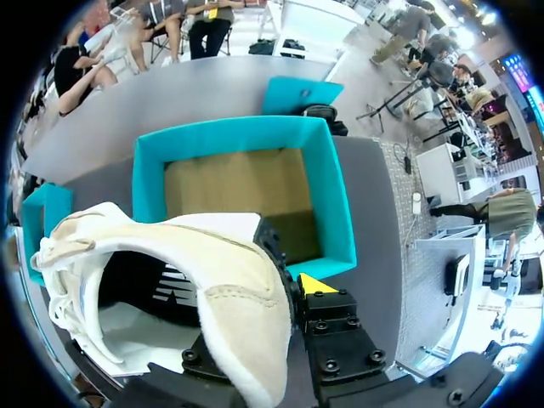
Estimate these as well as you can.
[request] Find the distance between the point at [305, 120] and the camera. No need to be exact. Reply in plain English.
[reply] The camera is 32 centimetres from the point at [305, 120].
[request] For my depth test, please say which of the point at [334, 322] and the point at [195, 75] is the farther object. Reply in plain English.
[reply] the point at [195, 75]
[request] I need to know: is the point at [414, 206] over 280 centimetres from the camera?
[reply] No.
